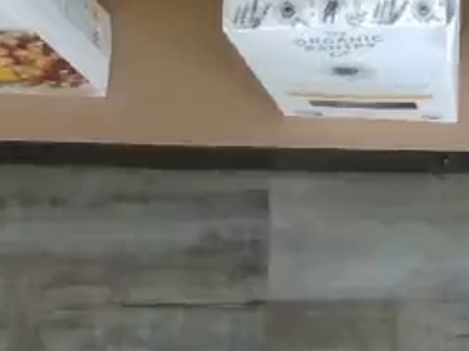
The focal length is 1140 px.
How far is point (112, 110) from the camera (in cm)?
79.7
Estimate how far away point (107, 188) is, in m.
0.870
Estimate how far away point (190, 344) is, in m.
0.852
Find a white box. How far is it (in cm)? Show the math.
Position in the image: (340, 4)
Endpoints: (223, 15), (458, 18)
Size in pixels = √((458 - 223)² + (18 - 15)²) = 235 px
True size ≈ 12.4 cm
Distance = focal length × true size / size in pixels = 1140 × 12.4 / 235 = 60.2 cm
